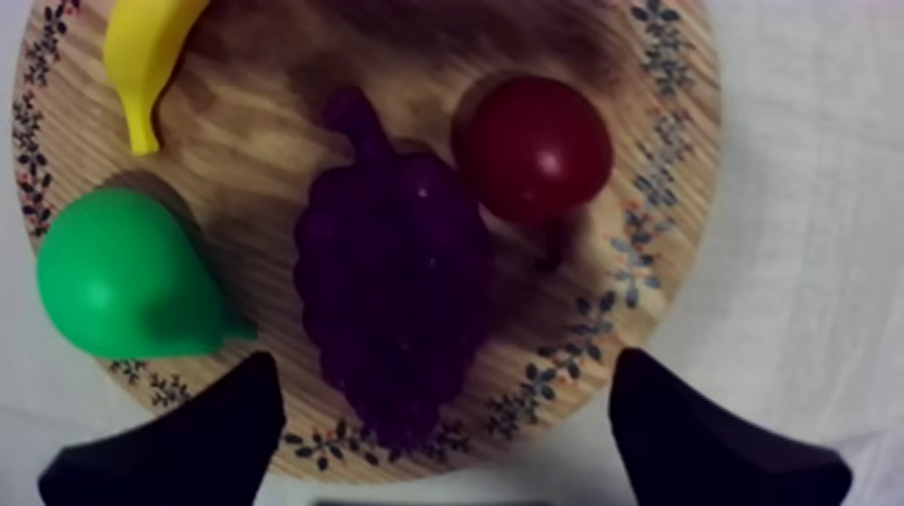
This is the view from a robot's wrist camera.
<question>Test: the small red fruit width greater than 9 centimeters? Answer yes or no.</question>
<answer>No</answer>
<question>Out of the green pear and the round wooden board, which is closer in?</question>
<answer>green pear</answer>
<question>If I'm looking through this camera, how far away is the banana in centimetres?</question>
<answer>14.9</answer>
